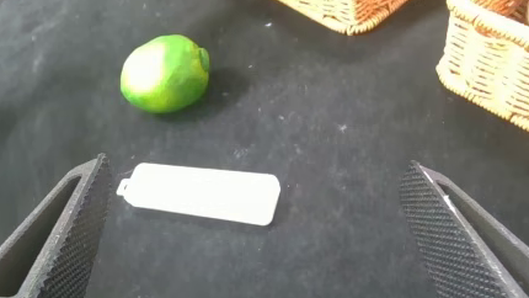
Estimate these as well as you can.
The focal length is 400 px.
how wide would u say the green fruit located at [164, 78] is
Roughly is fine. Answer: Around 0.08 m, I'd say.
